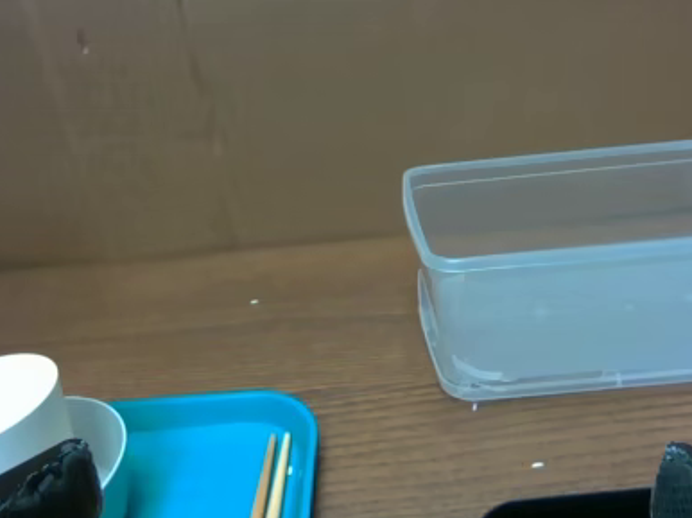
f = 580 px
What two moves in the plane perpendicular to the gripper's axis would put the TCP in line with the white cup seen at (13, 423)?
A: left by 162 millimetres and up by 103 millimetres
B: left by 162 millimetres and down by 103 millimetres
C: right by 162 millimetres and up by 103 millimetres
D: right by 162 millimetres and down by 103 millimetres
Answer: B
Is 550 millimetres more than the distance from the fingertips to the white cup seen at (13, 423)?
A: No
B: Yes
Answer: B
